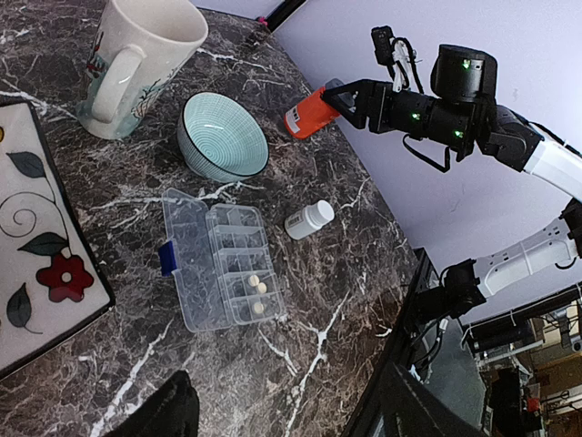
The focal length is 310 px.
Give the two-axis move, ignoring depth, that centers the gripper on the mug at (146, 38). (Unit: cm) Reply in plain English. Needs 10.0 centimeters to the left and 13.0 centimeters up to point at the mug at (146, 38).
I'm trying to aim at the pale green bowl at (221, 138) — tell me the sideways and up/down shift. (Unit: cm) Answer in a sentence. Jog 7.8 centimeters to the left and 3.0 centimeters up.
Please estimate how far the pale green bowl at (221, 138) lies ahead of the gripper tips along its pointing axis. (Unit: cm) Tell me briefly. 30.4 centimeters or so.
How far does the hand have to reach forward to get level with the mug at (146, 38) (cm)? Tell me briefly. Looks like 15.4 centimeters.
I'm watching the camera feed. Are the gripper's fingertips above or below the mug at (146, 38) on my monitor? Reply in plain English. In the picture, the gripper's fingertips are below the mug at (146, 38).
